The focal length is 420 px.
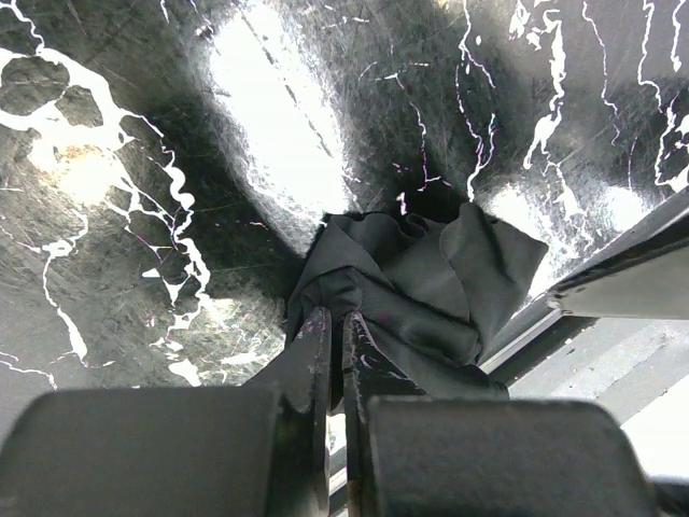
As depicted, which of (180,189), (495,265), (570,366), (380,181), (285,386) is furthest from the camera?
(570,366)

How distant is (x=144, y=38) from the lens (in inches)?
4.08

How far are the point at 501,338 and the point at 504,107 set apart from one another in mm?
120

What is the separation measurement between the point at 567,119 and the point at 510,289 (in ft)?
0.228

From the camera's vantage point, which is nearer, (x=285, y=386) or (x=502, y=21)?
(x=285, y=386)

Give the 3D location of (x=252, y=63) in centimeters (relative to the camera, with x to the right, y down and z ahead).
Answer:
(-2.6, -5.5, 11.4)

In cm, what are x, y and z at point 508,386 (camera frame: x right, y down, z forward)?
(8.8, 6.7, 22.6)

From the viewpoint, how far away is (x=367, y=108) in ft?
0.431

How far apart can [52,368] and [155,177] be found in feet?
0.240

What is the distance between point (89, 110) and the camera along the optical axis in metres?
0.106

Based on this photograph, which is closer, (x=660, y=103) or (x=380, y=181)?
(x=380, y=181)

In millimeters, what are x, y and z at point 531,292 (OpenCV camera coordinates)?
(88, 14, 199)

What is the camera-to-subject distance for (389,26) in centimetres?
12.2

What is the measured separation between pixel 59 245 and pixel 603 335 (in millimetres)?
258

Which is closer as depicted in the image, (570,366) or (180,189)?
(180,189)

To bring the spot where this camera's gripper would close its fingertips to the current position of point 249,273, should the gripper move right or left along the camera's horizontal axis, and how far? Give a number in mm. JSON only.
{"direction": "left", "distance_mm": 31}

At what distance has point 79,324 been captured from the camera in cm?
13.1

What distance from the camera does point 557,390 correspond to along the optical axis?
0.243 metres

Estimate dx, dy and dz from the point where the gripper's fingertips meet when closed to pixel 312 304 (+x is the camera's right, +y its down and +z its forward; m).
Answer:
(-0.010, -0.004, 0.001)

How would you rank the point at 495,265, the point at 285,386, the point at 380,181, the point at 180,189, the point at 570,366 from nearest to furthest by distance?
the point at 285,386, the point at 180,189, the point at 380,181, the point at 495,265, the point at 570,366

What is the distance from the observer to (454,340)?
0.557 ft

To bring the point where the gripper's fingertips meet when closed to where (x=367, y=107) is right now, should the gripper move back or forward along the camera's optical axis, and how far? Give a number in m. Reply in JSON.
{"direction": "back", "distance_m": 0.018}

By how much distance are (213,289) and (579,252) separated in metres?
0.167

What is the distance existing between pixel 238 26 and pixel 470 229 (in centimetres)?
10.3

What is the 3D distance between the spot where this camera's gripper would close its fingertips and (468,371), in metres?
0.060

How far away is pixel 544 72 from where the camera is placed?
14.7 cm

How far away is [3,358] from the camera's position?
0.128 m
